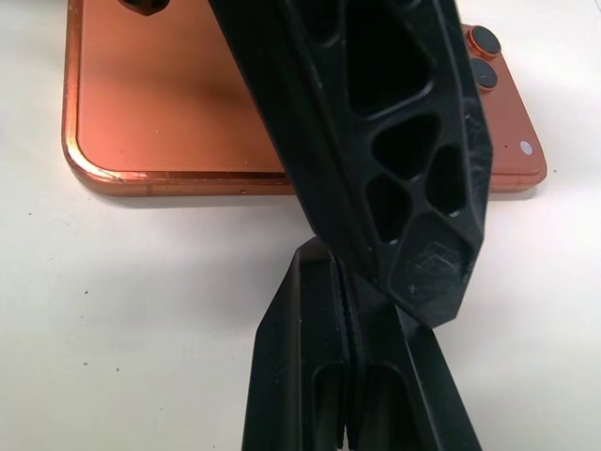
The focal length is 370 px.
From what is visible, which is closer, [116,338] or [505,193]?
[116,338]

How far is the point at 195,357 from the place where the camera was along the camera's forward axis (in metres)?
0.09

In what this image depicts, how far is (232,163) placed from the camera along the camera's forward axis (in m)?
0.10

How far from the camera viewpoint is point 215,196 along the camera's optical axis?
105 mm

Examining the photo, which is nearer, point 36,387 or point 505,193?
point 36,387

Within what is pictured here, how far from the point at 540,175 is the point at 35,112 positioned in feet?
0.58

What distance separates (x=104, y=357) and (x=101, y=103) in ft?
0.21

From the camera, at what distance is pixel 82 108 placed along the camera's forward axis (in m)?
0.10

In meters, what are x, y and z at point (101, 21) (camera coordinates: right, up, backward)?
(-0.054, 0.057, -0.102)

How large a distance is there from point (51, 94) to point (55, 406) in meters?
0.08

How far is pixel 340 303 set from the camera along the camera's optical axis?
0.07m

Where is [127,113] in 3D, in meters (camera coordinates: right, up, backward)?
(-0.045, 0.030, -0.099)

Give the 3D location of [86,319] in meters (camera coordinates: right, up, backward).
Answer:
(-0.050, -0.023, -0.088)

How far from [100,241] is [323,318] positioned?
0.209 feet

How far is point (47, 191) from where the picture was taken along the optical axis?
94mm

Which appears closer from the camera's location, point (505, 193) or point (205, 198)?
point (205, 198)

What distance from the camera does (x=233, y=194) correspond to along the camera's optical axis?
10.7 cm

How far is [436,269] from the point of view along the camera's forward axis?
60 mm

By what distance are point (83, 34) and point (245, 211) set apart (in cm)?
6.6

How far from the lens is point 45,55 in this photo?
100mm

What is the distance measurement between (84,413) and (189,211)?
53mm
